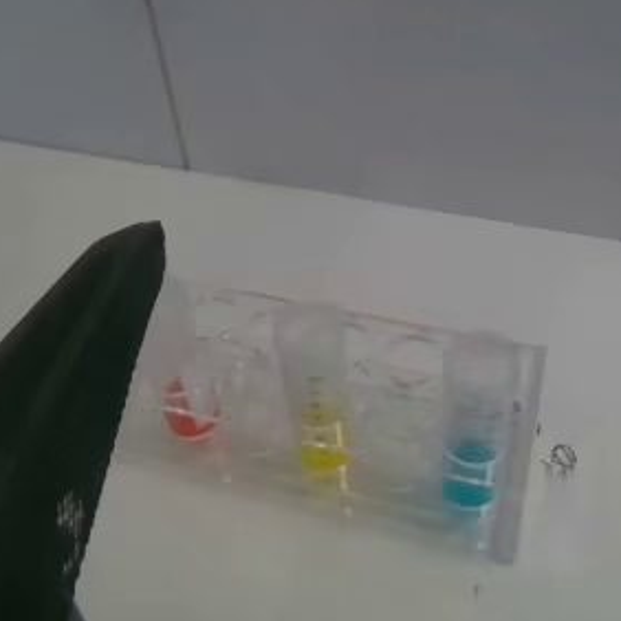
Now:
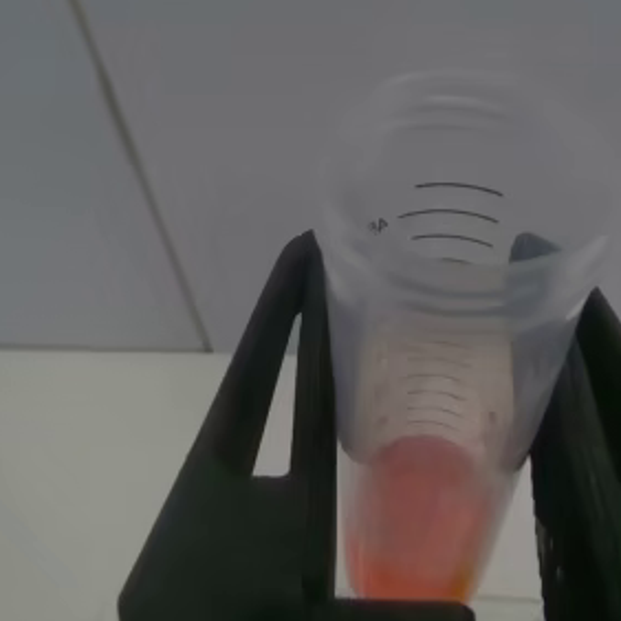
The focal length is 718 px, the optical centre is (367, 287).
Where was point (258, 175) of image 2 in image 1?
[236, 30]
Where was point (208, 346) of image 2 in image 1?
[186, 165]
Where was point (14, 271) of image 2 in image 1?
[52, 83]
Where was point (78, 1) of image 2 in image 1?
out of view
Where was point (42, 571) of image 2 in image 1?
[37, 287]
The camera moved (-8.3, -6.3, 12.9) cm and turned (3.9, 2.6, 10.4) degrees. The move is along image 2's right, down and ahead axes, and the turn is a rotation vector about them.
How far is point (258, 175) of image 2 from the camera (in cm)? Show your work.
Match in image 1: (236, 30)
Lens distortion: small
With the camera's turn undone = (236, 30) rotated by (-3.9, -2.6, -10.4) degrees = (166, 111)
Disparity in x = 166 - 258 = -92 px
Pixels from centre = 166 - 367 = -201 px
Depth = (focal length * move right - pixels from centre * move ahead) / disparity = (718 * (-8.3) - (-201) * 12.9) / (-92) = (-5959.4 - (-2592.9)) / (-92) = -3366.5 / (-92) = 36.6 cm
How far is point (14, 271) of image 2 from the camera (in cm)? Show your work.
Match in image 1: (52, 83)
Lens distortion: small
With the camera's turn undone = (52, 83) rotated by (-3.9, -2.6, -10.4) degrees = (-10, 194)
Disparity in y = 194 - 271 = -77 px
Pixels from centre = 194 - 287 = -93 px
Depth = (focal length * move down - pixels from centre * move ahead) / disparity = (718 * (-6.3) - (-93) * 12.9) / (-77) = (-4523.4 - (-1199.7)) / (-77) = -3323.7 / (-77) = 43.2 cm
